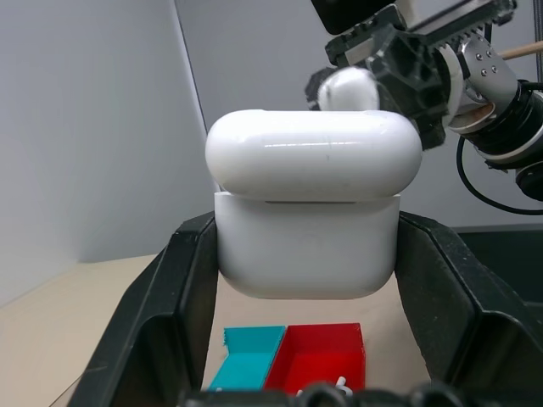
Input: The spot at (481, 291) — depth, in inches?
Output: 2.4 inches
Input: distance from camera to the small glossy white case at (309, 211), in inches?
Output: 3.3 inches
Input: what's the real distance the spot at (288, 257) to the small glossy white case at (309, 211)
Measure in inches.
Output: 0.5 inches
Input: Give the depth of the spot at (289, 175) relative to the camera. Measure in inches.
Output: 2.9 inches
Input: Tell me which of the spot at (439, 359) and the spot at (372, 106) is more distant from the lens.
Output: The spot at (372, 106)
